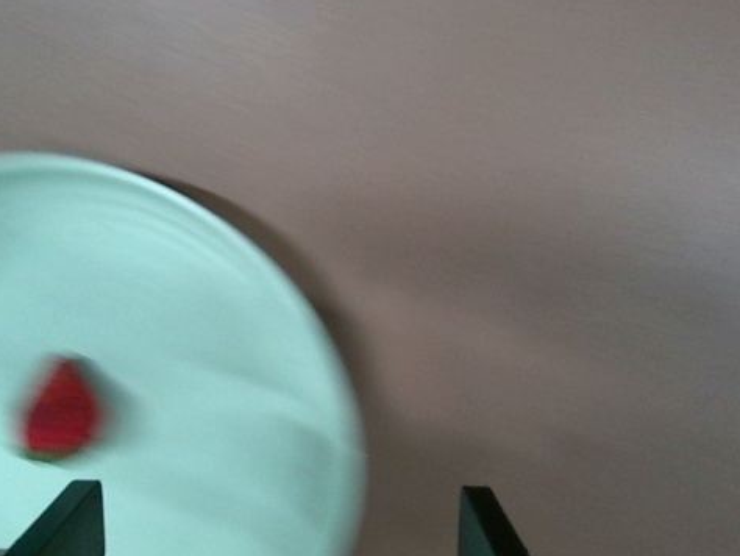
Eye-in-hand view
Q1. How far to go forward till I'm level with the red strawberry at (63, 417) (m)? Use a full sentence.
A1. Depth-wise, along the approach, the red strawberry at (63, 417) lies in front of the fingers by 0.057 metres.

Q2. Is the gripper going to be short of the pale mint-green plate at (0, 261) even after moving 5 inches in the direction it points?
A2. No

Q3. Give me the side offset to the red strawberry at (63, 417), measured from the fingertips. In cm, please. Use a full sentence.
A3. The TCP must translate sideways to align with the red strawberry at (63, 417), by 8.4 centimetres to the left.

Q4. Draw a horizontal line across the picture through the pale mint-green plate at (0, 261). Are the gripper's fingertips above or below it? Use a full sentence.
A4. In the picture, the gripper's fingertips are below the pale mint-green plate at (0, 261).

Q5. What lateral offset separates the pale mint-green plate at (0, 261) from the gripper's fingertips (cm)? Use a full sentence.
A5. The side-to-side move that centers the gripper on the pale mint-green plate at (0, 261) is 10.2 centimetres to the left.

